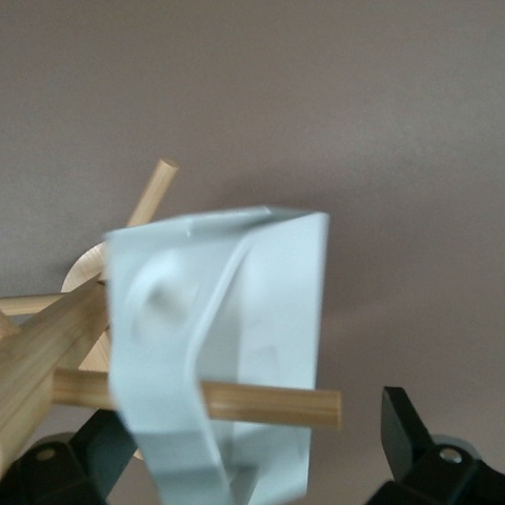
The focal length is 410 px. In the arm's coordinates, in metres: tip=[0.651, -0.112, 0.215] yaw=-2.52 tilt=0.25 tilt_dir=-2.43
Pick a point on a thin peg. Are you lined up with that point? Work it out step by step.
Thin peg: at (273, 403)
Spot straight below the gripper: (261, 411)
Offset right in the image ≈ -0.006 m, after correcting for the viewing angle (in raw pixels, the point is right of the landing spot)
Offset up in the image ≈ 0.028 m
Image right, in the arm's axes = (cos(yaw), sin(yaw)) = (cos(-2.52), sin(-2.52)) = (-0.813, -0.582)
Image up, in the arm's axes = (-sin(yaw), cos(yaw)) = (0.582, -0.813)
Move = offset right · image right + offset up · image up = -0.006 · (-0.813, -0.582) + 0.028 · (0.582, -0.813) = (0.021, -0.019) m
Target = tip + move = (0.651, -0.112) + (0.021, -0.019) = (0.672, -0.131) m
Length of the move = √(0.021² + (-0.019)²) = 0.028 m
Lined up (within 0.02 m)? 0.028 ≥ 0.02, so no
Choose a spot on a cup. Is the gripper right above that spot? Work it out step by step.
Cup: at (254, 305)
Spot straight below the gripper: (261, 411)
Offset right in the image ≈ -0.007 m
Offset up in the image ≈ 0.050 m
Image right, in the arm's axes = (cos(yaw), sin(yaw)) = (cos(-2.52), sin(-2.52)) = (-0.813, -0.582)
Image up, in the arm's axes = (-sin(yaw), cos(yaw)) = (0.582, -0.813)
Move = offset right · image right + offset up · image up = -0.007 · (-0.813, -0.582) + 0.050 · (0.582, -0.813) = (0.035, -0.037) m
Target = tip + move = (0.651, -0.112) + (0.035, -0.037) = (0.686, -0.149) m
Length of the move = √(0.035² + (-0.037)²) = 0.051 m
Lined up (within 0.02 m)? 0.051 ≥ 0.02, so no
